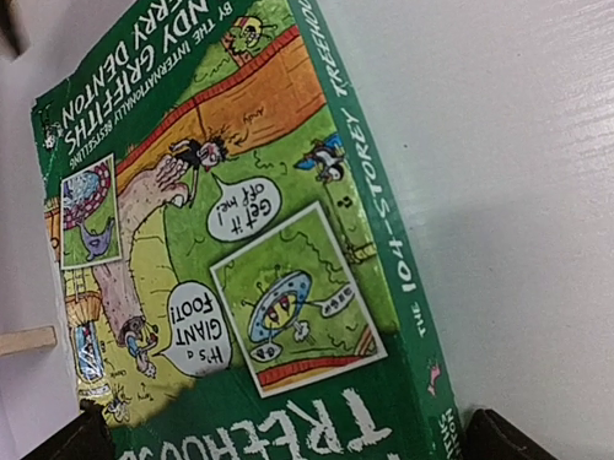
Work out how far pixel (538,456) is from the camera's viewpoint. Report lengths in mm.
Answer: 68 millimeters.
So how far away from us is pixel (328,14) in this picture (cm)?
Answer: 11.5 centimeters.
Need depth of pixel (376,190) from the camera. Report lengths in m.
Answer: 0.101 meters.
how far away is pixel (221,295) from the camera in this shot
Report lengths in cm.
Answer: 11.1 centimeters.
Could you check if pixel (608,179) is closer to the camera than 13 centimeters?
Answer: Yes.
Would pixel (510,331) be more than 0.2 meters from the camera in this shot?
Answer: No.
